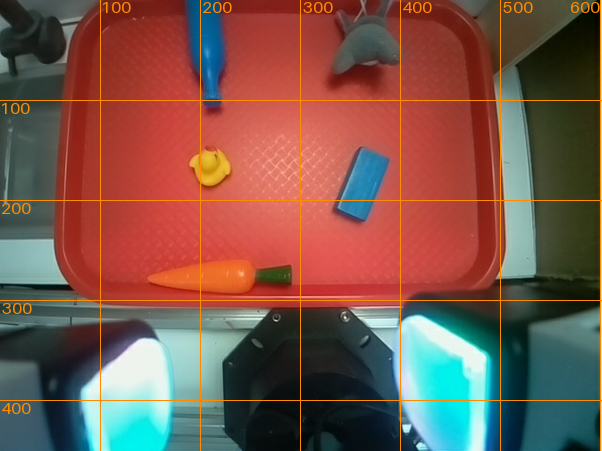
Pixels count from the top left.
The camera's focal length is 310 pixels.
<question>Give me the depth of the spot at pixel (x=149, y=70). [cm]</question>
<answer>29.1cm</answer>
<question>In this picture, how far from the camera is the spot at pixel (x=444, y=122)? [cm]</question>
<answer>29.3cm</answer>
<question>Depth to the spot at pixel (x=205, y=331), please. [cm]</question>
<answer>28.2cm</answer>
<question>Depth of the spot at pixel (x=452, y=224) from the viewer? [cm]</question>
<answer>28.9cm</answer>
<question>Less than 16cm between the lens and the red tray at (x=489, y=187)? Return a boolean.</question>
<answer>false</answer>
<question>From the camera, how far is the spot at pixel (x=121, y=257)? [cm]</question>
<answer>28.1cm</answer>
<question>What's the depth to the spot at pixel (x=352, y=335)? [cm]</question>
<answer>26.8cm</answer>
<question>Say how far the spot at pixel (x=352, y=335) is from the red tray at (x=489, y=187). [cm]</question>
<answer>18.8cm</answer>
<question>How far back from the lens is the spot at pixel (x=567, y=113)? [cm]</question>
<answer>25.8cm</answer>
